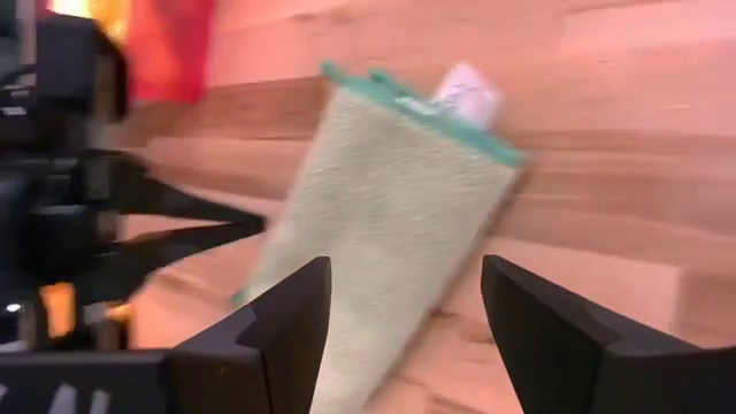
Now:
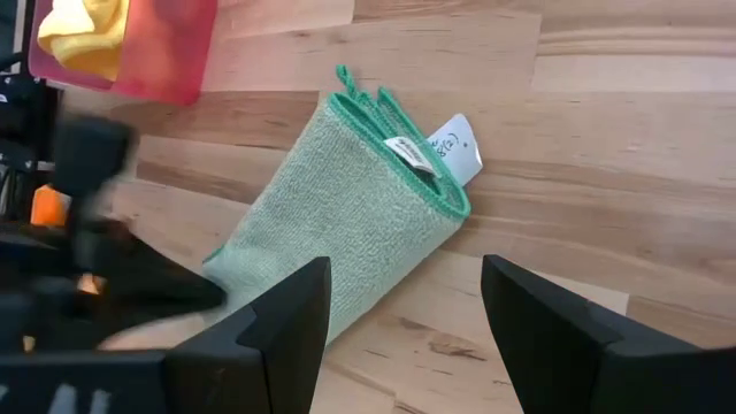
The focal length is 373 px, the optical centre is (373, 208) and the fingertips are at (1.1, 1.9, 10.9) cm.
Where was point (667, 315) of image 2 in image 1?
[725, 287]
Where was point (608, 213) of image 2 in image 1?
[656, 180]
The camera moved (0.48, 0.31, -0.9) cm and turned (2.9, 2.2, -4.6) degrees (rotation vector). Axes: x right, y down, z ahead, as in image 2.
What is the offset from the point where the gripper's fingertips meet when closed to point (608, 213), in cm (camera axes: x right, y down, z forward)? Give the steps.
Same point in image 1: (656, 180)
Lens distortion: small
Without the rotation = (656, 180) rotated by (-2.9, -2.2, 4.6) degrees = (634, 221)
Shift in x = 634 − 608 = 26 px
Pixels from centre = 634 − 373 = 261 px
Depth = (focal length × move right − pixels from centre × move ahead) / shift = (373 × 0.48 − 261 × (-0.9)) / 26 = (179.04 − (-234.9)) / 26 = 413.94 / 26 = 15.9 cm
Right of the camera = (x − centre x) × depth / focal length = (608 − 373) × 15.9 / 373 = 10.0 cm
Down from the camera = (y − centre y) × depth / focal length = (213 − 208) × 15.9 / 373 = 0.2 cm
Offset = (right, down, depth) − fingertips = (10.0, 0.2, 15.9) − (1.1, 1.9, 10.9) = (8.9, -1.7, 5.0) cm
Between the fingers? no
